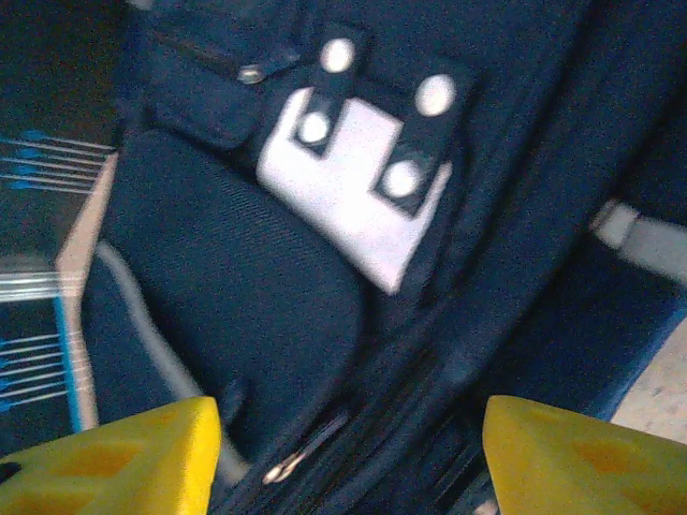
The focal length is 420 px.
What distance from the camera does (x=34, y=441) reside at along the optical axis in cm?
72.1

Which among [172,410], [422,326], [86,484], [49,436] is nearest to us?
[86,484]

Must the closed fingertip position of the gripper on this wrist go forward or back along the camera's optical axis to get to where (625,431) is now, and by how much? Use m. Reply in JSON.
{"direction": "back", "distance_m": 0.022}

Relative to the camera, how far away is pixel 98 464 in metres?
0.072

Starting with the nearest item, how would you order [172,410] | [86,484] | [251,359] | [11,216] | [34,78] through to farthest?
[86,484], [172,410], [251,359], [34,78], [11,216]

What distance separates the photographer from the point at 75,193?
0.606 m

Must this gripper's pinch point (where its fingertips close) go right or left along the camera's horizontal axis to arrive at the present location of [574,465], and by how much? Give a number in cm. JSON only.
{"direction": "right", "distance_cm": 3.3}

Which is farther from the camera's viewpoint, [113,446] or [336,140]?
[336,140]

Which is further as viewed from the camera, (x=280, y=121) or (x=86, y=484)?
(x=280, y=121)

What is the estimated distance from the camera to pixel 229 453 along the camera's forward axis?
7.38 inches

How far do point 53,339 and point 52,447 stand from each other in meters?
0.897

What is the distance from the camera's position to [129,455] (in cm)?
7.0

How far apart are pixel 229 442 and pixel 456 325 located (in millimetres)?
116

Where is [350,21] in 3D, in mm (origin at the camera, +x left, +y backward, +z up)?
(-2, -189, 109)

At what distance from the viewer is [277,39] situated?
0.219 metres

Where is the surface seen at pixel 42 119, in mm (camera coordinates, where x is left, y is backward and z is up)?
(341, -468, 160)

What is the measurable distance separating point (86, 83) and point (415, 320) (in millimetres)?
459

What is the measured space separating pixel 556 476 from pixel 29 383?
0.928 m

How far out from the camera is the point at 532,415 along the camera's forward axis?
0.078 m

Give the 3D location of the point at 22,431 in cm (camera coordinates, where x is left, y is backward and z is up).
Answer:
(55.5, -71.4, -29.2)

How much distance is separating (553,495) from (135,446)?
6.7cm

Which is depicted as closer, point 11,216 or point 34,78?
point 34,78

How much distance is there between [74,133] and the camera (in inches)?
19.71

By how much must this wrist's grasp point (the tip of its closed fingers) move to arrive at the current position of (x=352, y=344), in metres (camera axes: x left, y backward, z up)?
(-0.002, -0.080, 0.000)

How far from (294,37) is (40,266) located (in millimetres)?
790

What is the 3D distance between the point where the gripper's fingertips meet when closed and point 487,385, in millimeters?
88

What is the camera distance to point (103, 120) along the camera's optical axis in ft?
1.631
